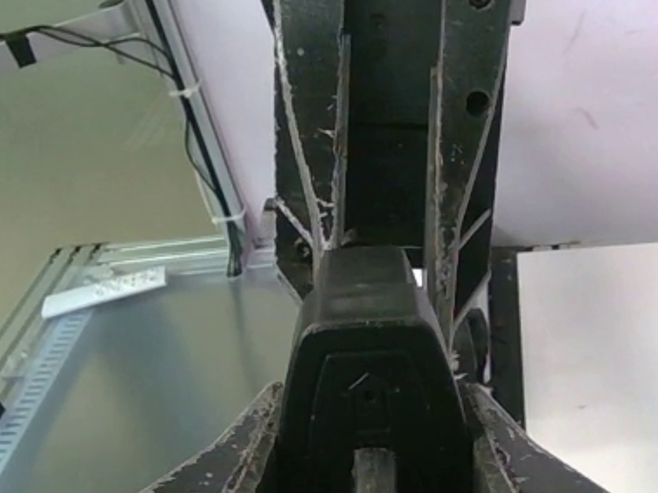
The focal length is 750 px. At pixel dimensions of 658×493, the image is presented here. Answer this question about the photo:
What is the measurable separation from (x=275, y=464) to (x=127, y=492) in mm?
602

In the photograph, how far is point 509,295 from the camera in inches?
29.87

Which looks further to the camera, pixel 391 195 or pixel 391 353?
pixel 391 195

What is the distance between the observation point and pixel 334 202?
0.21 m

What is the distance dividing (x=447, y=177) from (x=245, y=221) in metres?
0.71

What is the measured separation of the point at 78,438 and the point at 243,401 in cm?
16.5

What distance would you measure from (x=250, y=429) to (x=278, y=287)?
74.8 cm

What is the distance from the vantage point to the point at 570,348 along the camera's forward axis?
2.233 ft

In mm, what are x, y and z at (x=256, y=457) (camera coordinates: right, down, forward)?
(-10, 29, 101)

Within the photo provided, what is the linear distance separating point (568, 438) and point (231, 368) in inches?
13.42

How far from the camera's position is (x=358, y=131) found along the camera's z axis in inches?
9.46

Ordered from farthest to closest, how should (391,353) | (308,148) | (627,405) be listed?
(627,405) → (308,148) → (391,353)

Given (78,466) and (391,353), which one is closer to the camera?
(391,353)

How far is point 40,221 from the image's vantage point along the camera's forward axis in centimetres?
150.7

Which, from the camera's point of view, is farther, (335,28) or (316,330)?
(335,28)

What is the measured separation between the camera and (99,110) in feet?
4.37

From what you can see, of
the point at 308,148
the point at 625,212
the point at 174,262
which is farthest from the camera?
the point at 174,262

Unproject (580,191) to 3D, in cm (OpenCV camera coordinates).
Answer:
(28.8, -6.2, 84.3)

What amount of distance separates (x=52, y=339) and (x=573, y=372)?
22.75 inches

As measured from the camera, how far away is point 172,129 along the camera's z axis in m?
0.86

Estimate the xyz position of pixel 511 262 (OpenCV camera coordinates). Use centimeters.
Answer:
(19.9, 1.9, 80.4)

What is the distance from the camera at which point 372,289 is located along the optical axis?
0.398 ft

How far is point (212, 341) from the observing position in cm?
80.8
